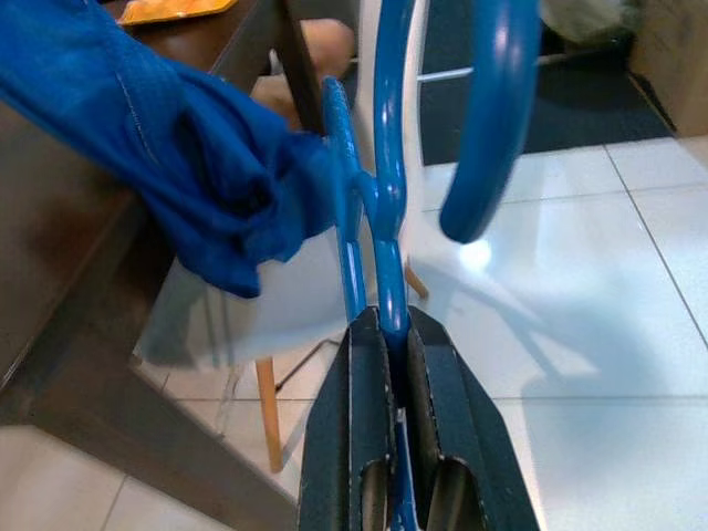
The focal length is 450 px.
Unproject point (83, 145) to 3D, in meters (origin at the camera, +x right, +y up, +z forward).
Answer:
(-0.176, 0.074, 0.291)

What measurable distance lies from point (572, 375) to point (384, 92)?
901 millimetres

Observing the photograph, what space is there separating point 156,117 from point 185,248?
94mm

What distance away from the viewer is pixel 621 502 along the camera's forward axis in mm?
698

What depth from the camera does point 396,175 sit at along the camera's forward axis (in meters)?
0.094

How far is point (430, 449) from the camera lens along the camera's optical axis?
6.8cm

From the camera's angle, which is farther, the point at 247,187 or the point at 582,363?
the point at 582,363

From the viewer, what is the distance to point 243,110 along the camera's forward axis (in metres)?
0.375

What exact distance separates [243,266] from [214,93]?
0.142 meters

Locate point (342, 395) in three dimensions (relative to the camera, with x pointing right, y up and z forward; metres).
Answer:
(-0.002, -0.023, 0.076)

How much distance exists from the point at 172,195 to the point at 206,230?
37 mm

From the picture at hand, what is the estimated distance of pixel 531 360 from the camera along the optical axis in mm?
890

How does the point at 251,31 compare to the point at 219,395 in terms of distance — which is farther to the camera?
the point at 219,395

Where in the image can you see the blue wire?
(383, 267)

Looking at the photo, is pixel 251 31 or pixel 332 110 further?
pixel 251 31

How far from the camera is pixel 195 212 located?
1.074ft

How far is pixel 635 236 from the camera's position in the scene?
40.18 inches

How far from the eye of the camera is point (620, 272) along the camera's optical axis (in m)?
0.967
